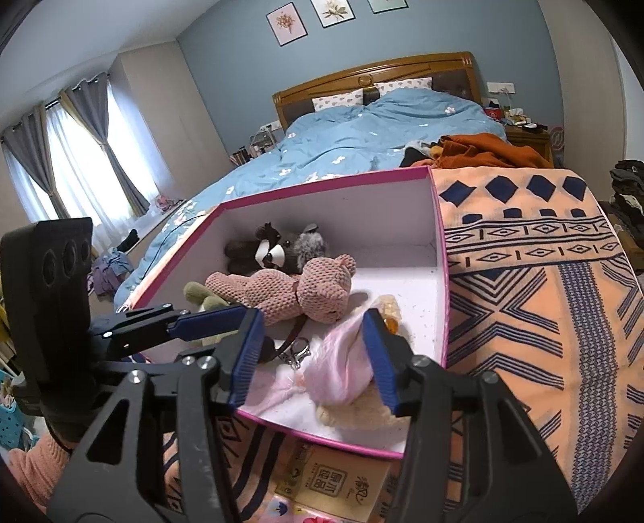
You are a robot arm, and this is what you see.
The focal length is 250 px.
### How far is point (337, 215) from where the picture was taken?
29.4 cm

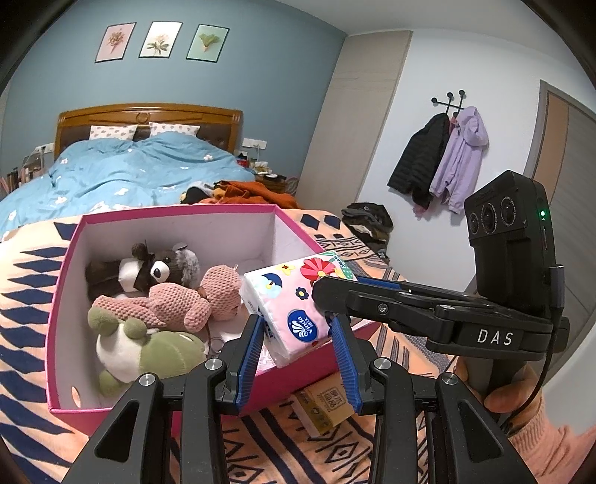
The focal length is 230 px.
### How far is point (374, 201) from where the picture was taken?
174.3 cm

